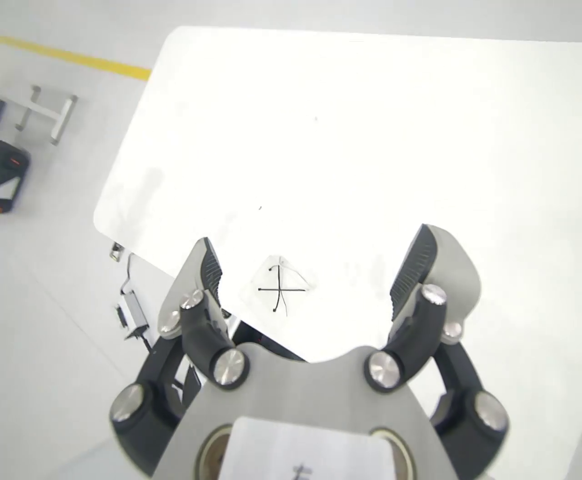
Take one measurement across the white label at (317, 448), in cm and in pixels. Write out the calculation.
True size ~ 3.5 cm
Opposite edges: (227, 448), (391, 448)
Apparent size = 391 - 227 = 164 px
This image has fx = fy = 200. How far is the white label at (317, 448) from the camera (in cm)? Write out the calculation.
Depth = focal length * true size / apparent size = 200 * 3.5 / 164 = 4.3 cm
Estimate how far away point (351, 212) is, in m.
0.35
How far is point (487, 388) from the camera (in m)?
0.27
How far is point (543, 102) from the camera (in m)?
0.28
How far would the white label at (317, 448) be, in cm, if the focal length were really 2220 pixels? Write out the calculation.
Depth = focal length * true size / apparent size = 2220 * 3.5 / 164 = 47.4 cm
